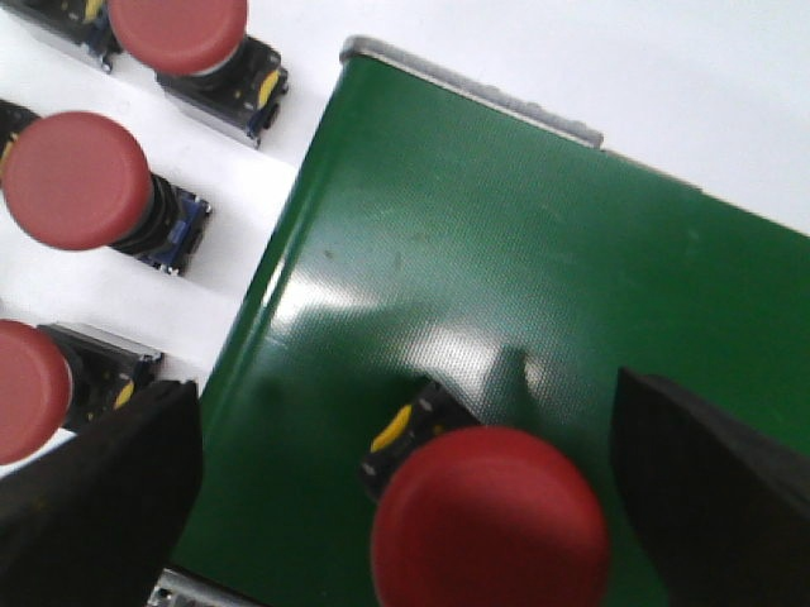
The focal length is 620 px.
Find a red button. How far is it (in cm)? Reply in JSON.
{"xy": [487, 521], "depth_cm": 9.9}
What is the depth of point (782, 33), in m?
0.262
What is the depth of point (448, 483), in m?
0.100
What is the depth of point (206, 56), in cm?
17.5
